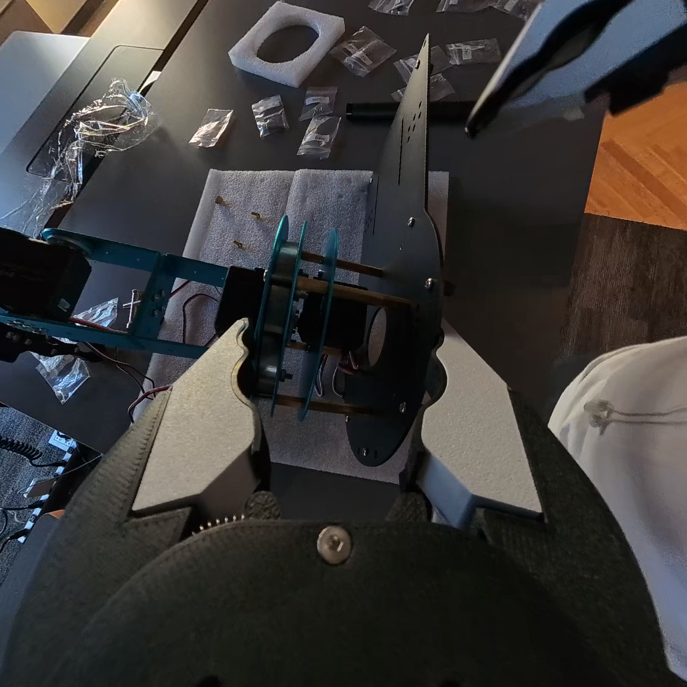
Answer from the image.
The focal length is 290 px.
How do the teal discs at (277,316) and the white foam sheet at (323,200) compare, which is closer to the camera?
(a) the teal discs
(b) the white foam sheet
a
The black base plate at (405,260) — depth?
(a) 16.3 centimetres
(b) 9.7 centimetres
a
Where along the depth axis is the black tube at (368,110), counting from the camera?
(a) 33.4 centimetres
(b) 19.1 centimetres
a
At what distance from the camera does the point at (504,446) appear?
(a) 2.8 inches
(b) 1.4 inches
a
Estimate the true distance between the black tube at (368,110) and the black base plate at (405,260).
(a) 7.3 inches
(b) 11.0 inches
b
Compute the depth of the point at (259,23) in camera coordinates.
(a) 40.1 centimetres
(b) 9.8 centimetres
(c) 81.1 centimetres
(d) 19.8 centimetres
a
